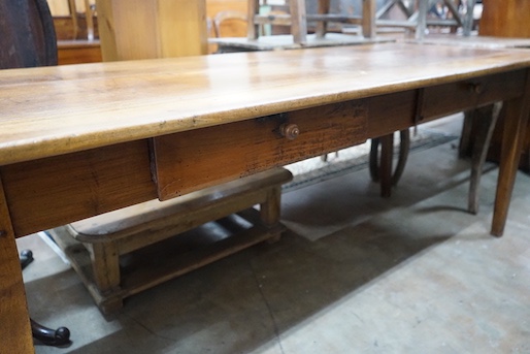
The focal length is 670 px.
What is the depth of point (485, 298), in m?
2.091
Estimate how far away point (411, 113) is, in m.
1.849
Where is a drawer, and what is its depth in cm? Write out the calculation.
Location: (252, 146)
Edge pixels: (153, 170), (365, 119)
Span in pixels = sqrt((365 - 153)**2 + (170 - 119)**2) = 218 px
Actual span ~ 48.6 cm
Depth = focal length * actual span / span in pixels = 670 * 48.6 / 218 = 149.4 cm
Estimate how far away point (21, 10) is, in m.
1.960
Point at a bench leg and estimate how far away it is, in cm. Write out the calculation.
Location: (106, 275)
Edge pixels: (101, 243), (111, 312)
Span in pixels = sqrt((111 - 101)**2 + (312 - 243)**2) = 70 px
Actual span ~ 20.6 cm
Depth = focal length * actual span / span in pixels = 670 * 20.6 / 70 = 197.2 cm
